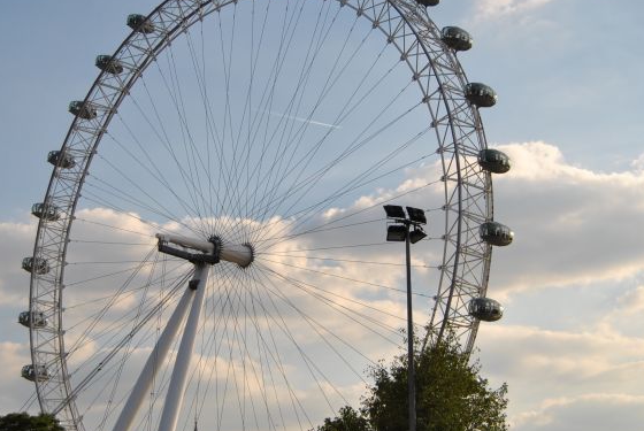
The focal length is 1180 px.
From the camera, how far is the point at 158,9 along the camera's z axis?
65842 millimetres

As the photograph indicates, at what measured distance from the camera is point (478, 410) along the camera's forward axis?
44681mm

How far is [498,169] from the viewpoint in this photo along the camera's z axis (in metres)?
54.1

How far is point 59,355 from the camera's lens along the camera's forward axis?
68.1 m

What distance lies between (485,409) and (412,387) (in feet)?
26.5

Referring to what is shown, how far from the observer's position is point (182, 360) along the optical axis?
188 feet

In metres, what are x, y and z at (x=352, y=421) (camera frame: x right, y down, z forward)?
(1.18, 8.03, 46.72)

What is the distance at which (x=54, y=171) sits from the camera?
2721 inches

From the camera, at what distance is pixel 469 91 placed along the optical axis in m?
55.3

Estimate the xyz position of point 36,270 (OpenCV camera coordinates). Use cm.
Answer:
(-1664, 321, 6870)

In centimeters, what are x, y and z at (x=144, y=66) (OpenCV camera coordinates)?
(-1015, -854, 6712)

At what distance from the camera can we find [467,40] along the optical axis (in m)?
56.1

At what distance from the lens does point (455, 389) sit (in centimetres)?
4390

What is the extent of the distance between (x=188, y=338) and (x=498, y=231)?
16057mm
